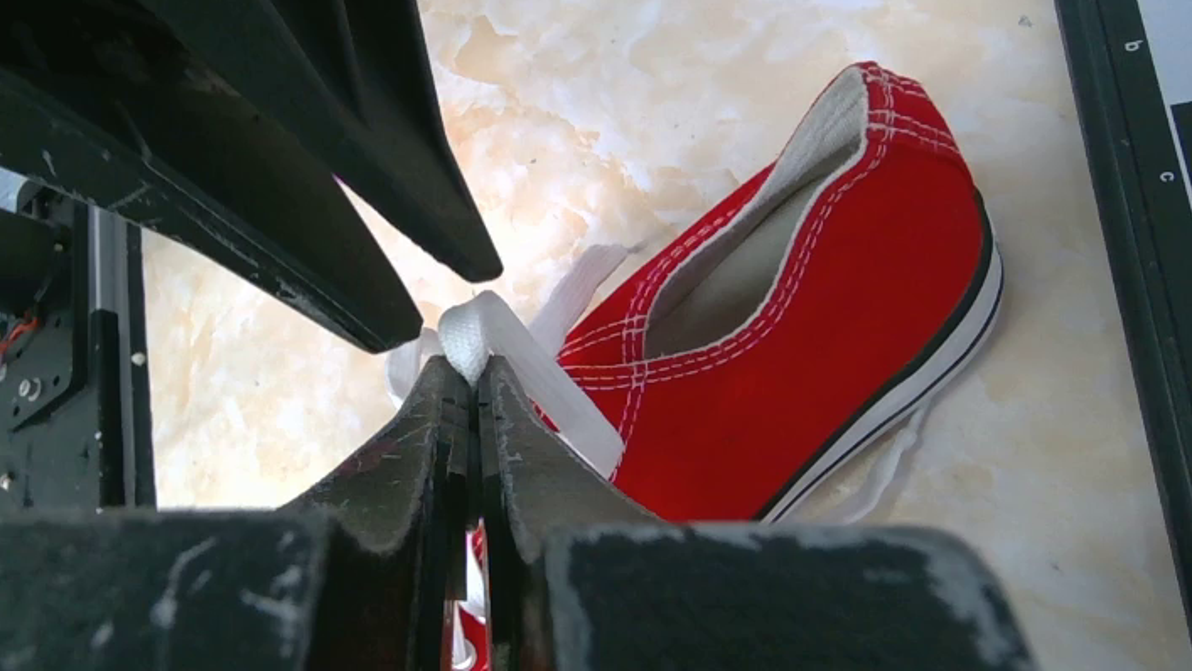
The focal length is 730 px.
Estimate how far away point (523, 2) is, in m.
0.328
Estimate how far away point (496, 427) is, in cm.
10.3
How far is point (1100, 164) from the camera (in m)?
0.174
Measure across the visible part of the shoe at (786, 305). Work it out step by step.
Real size ≈ 7.2 cm
Edges: (703, 218), (896, 420)
Size in the image = √((896 − 703)² + (420 − 218)²) = 279 px
